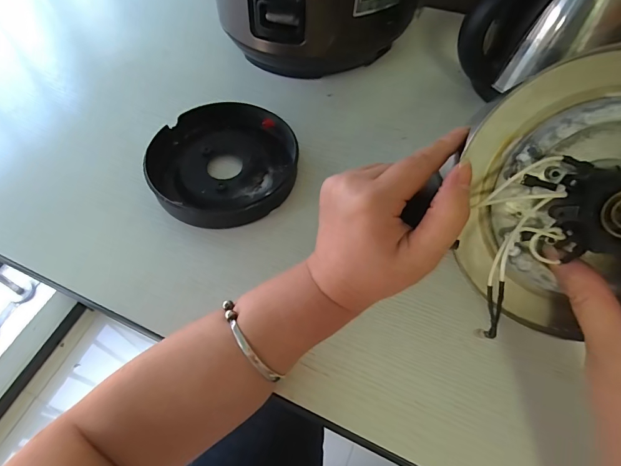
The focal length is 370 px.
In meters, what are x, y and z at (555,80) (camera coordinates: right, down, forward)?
(0.126, -0.079, 0.207)

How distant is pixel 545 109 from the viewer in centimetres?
21.1

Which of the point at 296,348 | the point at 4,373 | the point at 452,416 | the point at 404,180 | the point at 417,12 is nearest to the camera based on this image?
the point at 404,180

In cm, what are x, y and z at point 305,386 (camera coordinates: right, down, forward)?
(-0.5, 11.7, 28.2)

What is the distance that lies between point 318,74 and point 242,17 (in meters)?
0.113

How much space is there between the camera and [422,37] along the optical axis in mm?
537

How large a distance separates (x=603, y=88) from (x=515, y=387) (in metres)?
0.204

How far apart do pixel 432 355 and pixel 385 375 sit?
0.040 m

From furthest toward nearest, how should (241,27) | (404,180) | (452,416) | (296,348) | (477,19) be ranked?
(241,27) > (477,19) > (452,416) > (296,348) > (404,180)

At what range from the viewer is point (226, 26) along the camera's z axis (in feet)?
1.536

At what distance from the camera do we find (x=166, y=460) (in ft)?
0.744

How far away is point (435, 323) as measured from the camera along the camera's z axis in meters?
0.310

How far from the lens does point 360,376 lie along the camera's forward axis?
29.1 cm

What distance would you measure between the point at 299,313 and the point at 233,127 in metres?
0.256

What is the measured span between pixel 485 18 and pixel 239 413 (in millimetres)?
420

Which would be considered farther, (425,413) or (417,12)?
(417,12)

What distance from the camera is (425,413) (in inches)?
10.99

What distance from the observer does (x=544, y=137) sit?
0.205 meters

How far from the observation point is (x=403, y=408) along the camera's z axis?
0.920ft

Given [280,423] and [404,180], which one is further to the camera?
[280,423]

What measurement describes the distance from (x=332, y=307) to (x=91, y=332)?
3.713ft

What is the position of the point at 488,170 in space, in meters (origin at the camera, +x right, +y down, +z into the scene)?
(0.098, -0.035, 0.220)

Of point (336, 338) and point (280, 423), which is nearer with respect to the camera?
point (336, 338)
